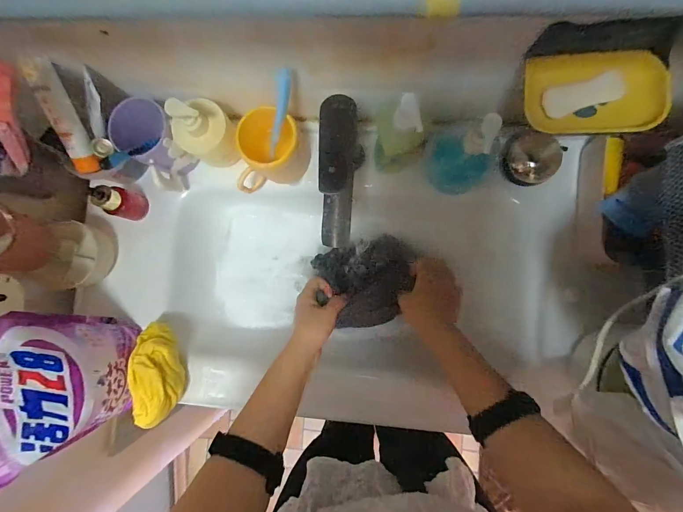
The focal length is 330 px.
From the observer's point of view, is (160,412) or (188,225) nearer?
(160,412)

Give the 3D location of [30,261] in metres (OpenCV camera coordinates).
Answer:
(-0.472, 0.008, 0.503)

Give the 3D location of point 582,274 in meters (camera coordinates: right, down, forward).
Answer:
(0.362, 0.028, 0.498)

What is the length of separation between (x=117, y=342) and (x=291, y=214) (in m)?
0.358

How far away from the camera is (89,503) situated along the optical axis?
0.659 meters

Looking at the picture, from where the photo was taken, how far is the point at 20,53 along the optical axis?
0.410 m

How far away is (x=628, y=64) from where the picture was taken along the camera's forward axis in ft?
1.120

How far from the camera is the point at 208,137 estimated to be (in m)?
0.477

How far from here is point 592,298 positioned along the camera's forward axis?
1.598 feet

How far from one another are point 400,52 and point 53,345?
23.15 inches

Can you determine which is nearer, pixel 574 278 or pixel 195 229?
pixel 574 278

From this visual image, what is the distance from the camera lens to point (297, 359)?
42.4 centimetres

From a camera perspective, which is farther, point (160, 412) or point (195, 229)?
point (195, 229)

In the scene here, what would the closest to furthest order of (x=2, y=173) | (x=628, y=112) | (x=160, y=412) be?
1. (x=628, y=112)
2. (x=2, y=173)
3. (x=160, y=412)

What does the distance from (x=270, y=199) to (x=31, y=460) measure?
1.620 feet

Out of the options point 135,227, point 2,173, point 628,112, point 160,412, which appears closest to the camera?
point 628,112

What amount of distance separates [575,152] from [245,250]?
1.915 ft

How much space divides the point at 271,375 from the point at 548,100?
449 millimetres

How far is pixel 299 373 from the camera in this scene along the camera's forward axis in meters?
0.418

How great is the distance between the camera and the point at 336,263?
0.546 meters

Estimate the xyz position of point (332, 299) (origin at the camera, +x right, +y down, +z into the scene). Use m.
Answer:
(-0.014, 0.064, 0.491)

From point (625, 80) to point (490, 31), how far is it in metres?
0.154

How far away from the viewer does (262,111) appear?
0.471 m
